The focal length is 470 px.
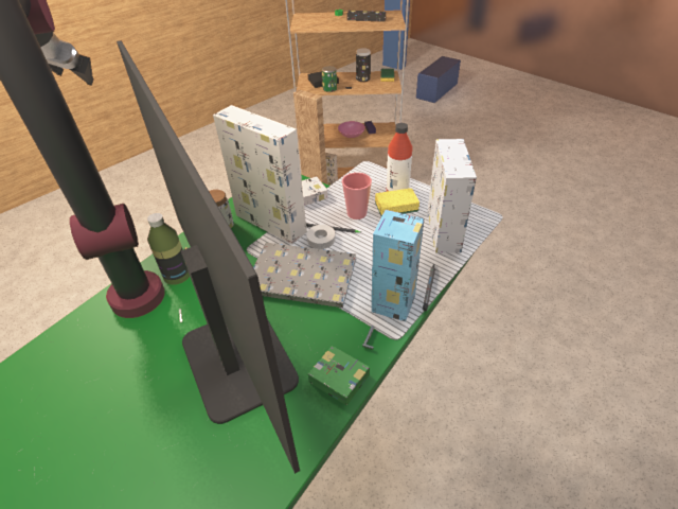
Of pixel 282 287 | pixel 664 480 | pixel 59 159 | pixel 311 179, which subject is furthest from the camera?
pixel 664 480

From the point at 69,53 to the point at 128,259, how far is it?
0.421 metres

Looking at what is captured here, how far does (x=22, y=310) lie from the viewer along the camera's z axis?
7.380ft

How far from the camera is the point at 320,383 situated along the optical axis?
83.4 cm

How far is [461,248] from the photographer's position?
3.548 feet

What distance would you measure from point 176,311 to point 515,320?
1.597 metres

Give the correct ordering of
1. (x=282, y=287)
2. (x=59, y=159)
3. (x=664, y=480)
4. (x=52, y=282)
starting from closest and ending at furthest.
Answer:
(x=59, y=159) < (x=282, y=287) < (x=664, y=480) < (x=52, y=282)

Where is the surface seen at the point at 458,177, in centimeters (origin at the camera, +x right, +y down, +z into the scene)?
(24.0, -15.4, 94.9)

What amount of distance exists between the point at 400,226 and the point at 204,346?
0.441 metres

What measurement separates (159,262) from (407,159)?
630 millimetres

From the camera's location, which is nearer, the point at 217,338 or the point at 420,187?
the point at 217,338

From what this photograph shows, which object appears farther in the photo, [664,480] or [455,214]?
[664,480]

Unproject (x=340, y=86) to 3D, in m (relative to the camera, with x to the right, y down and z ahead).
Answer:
(0.008, -0.881, 2.477)

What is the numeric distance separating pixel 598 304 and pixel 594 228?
563 mm

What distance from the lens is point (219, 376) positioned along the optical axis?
865 mm

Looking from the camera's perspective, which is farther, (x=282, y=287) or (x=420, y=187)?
(x=420, y=187)

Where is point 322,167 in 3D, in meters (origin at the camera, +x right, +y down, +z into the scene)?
(-0.090, -0.478, 2.583)

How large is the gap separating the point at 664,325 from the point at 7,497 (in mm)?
2354

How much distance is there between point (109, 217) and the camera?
33.36 inches

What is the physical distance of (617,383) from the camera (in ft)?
6.131

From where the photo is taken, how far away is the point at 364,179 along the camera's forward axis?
1166 millimetres

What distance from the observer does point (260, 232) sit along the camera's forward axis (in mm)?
1171

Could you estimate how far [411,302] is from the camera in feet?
3.164
